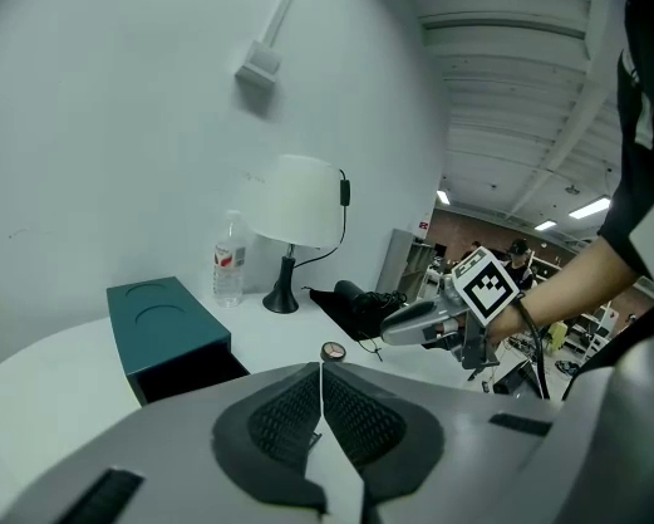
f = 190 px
| true distance the spot at pixel [382, 406] to the spot at pixel [458, 128] | 3084 millimetres |
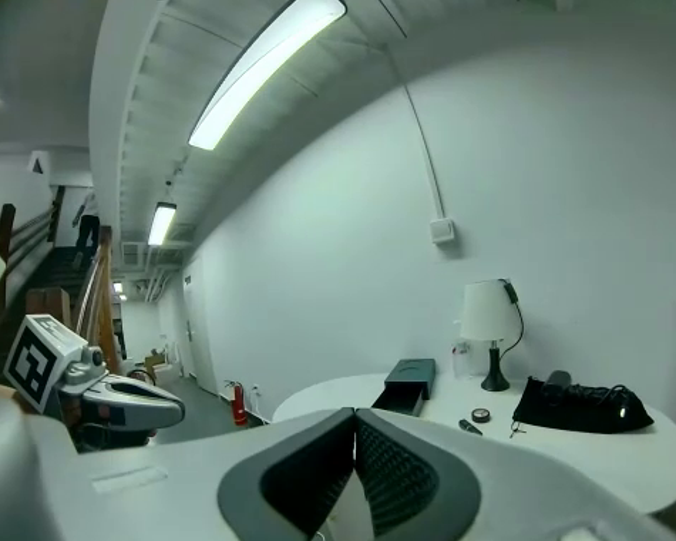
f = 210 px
| true distance the spot at pixel [464, 422] to the spot at pixel [366, 147] | 1235 millimetres |
